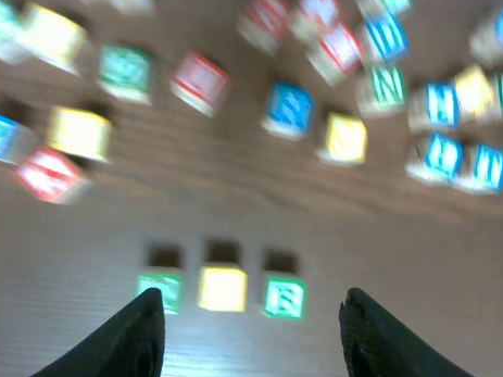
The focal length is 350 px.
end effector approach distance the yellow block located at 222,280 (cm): 13.3
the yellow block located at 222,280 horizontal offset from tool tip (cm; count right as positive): -2.0
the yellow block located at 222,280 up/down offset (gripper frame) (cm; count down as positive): 10.8
